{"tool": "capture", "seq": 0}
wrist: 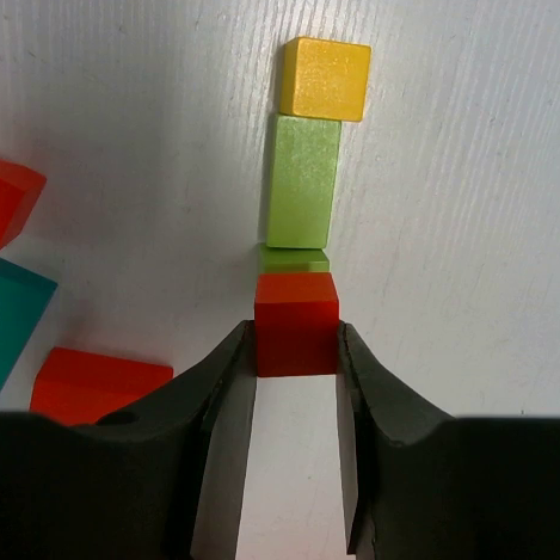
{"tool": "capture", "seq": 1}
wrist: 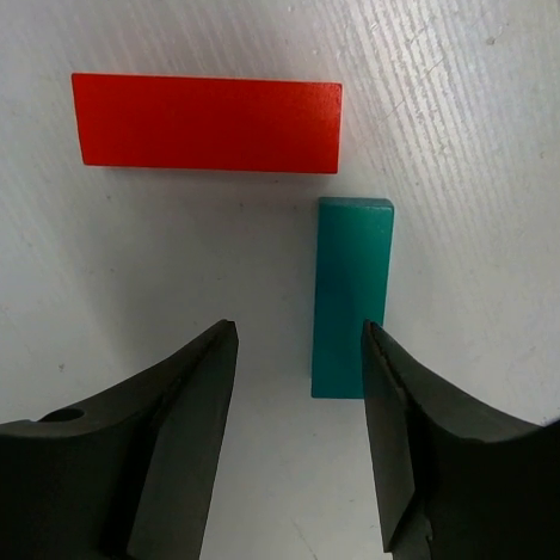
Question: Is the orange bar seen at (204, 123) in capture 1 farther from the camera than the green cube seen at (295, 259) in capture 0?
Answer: No.

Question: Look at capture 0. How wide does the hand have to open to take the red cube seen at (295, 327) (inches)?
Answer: 1.0 inches.

